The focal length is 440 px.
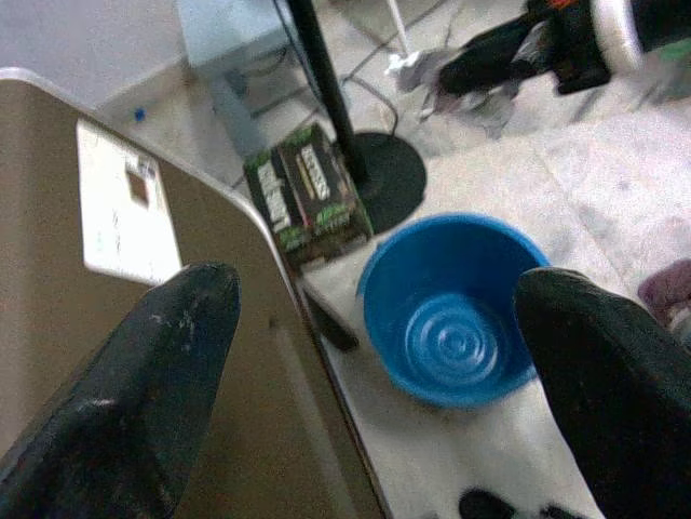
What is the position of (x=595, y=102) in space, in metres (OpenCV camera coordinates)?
(0.546, -0.347, 0.955)

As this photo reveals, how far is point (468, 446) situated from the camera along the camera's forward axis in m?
0.74

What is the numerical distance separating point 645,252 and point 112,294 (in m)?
0.89

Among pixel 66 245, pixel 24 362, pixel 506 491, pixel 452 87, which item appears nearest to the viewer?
pixel 24 362

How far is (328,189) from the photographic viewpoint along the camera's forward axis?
2.727 feet

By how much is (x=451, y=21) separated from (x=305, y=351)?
115.4 cm

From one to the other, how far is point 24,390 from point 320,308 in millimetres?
524

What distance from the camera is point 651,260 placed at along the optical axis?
0.79m

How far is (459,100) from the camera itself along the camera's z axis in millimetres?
356

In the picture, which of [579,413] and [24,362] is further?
[24,362]

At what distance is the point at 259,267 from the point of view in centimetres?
31.2

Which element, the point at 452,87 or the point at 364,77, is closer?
the point at 452,87

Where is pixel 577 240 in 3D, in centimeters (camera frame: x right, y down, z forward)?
(44.2, -3.8, 83.6)

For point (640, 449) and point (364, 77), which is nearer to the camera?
point (640, 449)

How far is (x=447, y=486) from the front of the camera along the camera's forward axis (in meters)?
0.72

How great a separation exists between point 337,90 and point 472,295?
447mm

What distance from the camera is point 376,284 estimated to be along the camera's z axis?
0.67m

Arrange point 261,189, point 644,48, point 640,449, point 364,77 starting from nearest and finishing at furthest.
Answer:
point 640,449 < point 644,48 < point 261,189 < point 364,77

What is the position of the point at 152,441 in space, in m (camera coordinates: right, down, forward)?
(-0.027, 0.025, 0.062)

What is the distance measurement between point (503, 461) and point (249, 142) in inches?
34.25

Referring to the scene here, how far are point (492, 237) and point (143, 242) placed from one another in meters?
0.54

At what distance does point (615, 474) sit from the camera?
67 mm

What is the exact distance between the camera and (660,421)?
0.191ft
